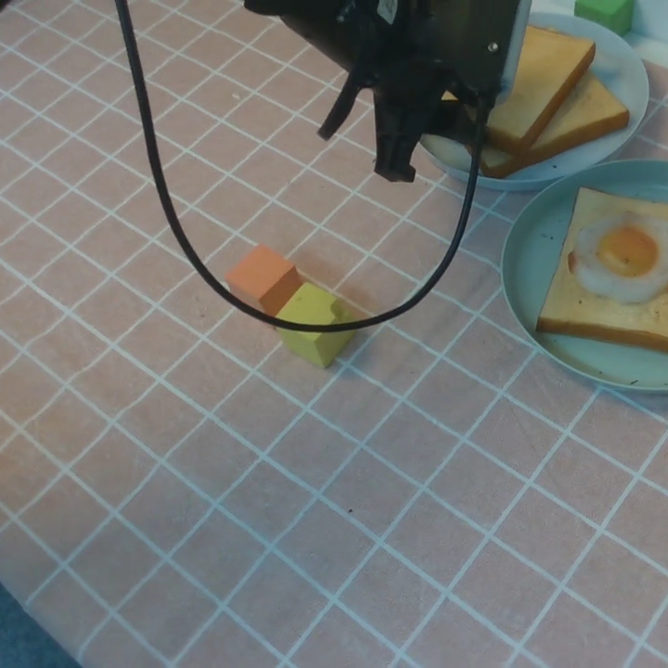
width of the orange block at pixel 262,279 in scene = 4.1 centimeters.
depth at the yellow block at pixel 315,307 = 53.8 centimeters.
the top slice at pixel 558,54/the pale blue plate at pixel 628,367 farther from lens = The top slice.
